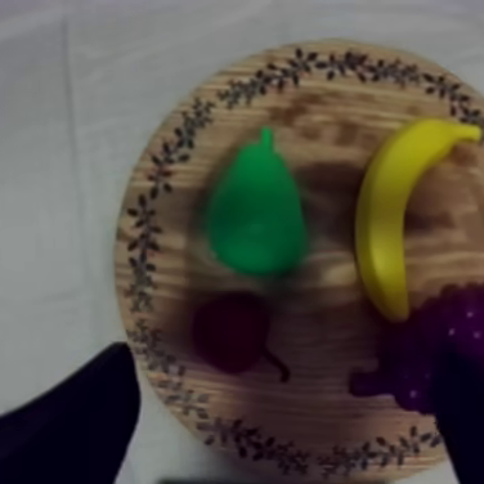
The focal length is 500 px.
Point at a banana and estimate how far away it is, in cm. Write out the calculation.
Pixel: (394, 213)
Opposite edges: (366, 293), (437, 119)
Size in the image = sqrt((437 - 366)^2 + (293 - 119)^2) = 188 px
Actual size: about 12.3 cm
Distance = focal length * actual size / size in the image = 500 * 12.3 / 188 = 32.7 cm
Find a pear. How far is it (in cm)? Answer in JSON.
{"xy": [256, 213], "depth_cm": 27.8}
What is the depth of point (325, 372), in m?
0.317
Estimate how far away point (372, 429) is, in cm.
30.8
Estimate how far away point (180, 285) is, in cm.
31.4
